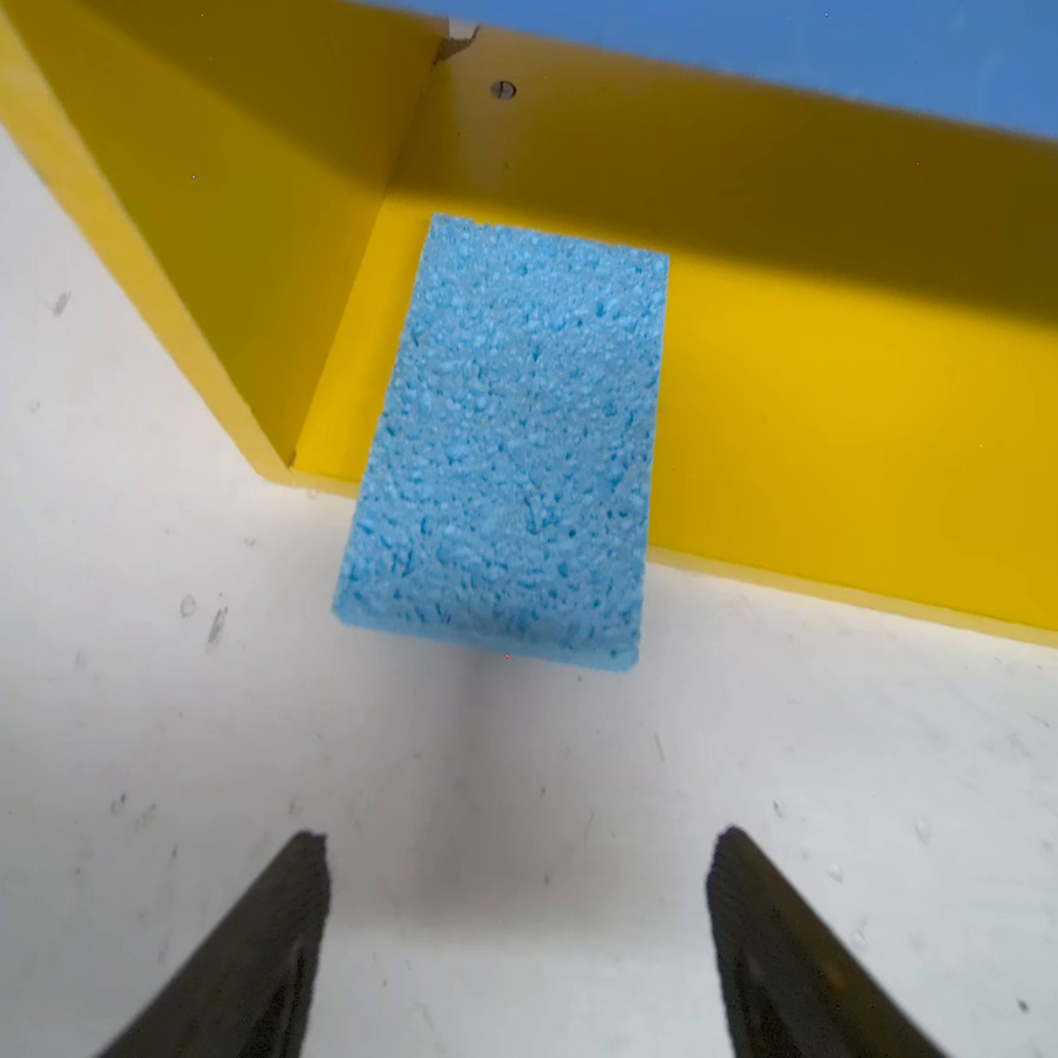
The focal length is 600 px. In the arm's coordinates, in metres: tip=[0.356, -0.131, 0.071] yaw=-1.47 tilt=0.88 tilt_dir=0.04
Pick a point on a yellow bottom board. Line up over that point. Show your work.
Yellow bottom board: at (862, 413)
Spot straight below the gripper: (494, 829)
Gap right in the picture ~ 0.115 m
Gap up in the picture ~ 0.111 m
Picture right, in the arm's axes = (cos(yaw), sin(yaw)) = (cos(-1.47), sin(-1.47)) = (0.101, -0.995)
Picture up, in the arm's axes = (-sin(yaw), cos(yaw)) = (0.995, 0.101)
Move = gap right * picture right + gap up * picture up = 0.115 * (0.101, -0.995) + 0.111 * (0.995, 0.101) = (0.122, -0.103) m
Target = tip + move = (0.356, -0.131) + (0.122, -0.103) = (0.478, -0.234) m
Length of the move = sqrt(0.122**2 + (-0.103)**2) = 0.160 m
Already lined up (within 0.02 m)? 0.160 >= 0.02, so no
